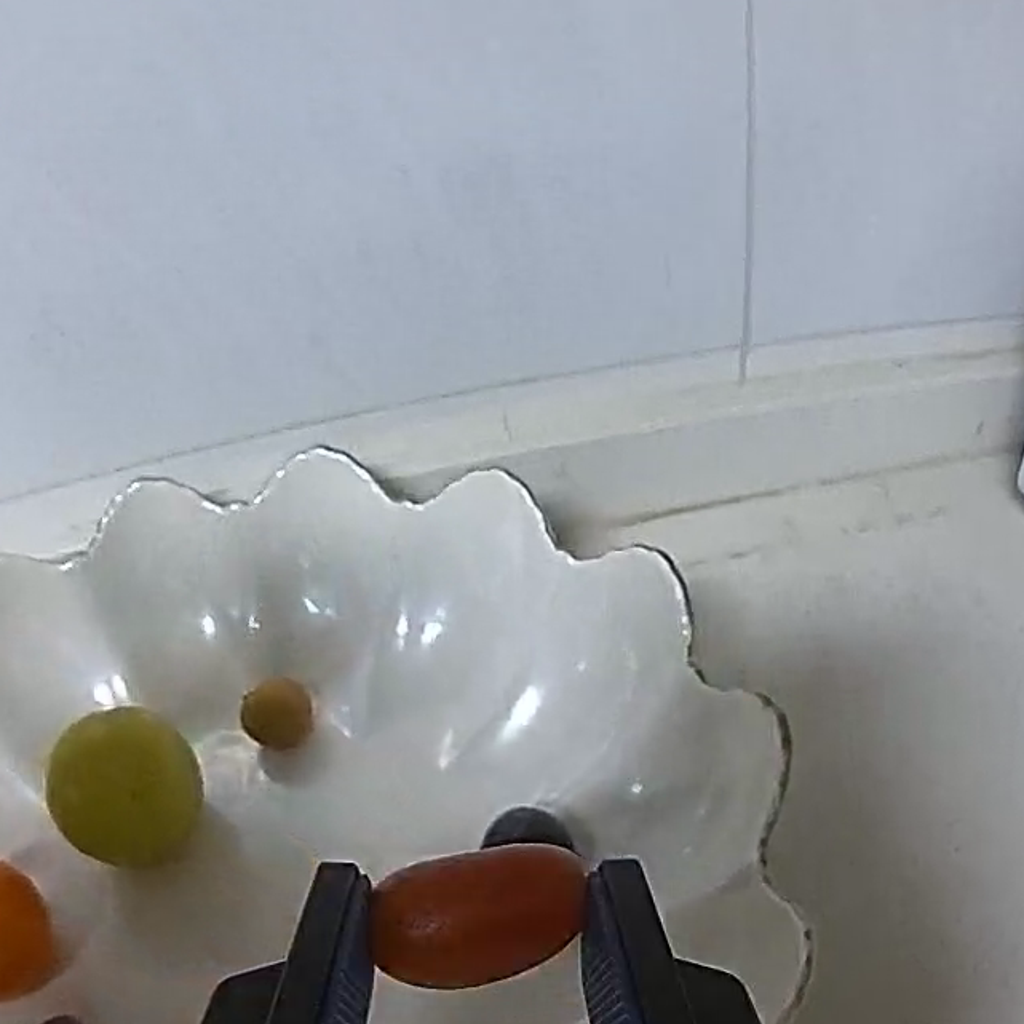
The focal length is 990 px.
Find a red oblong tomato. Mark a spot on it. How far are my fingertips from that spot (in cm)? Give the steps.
Where the fingertips would meet: at (484, 895), depth ~ 12.9 cm
Red oblong tomato: at (457, 920), depth ~ 11.5 cm
Ahead = object depth - fingertip depth = 11.5 - 12.9 = -1.4 cm
Right of the fingertips ~ -0.3 cm
Down from the fingertips ~ -0.1 cm
Distance = sqrt(ahead**2 + right**2 + down**2) = sqrt((-1.4)**2 + (-0.3)**2 + (-0.1)**2) = 1.4 cm
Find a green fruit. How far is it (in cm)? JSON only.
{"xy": [120, 777], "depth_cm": 26.8}
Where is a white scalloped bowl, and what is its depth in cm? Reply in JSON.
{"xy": [483, 668], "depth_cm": 30.4}
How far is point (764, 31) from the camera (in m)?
0.269
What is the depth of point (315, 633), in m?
0.323
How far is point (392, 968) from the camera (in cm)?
11.6
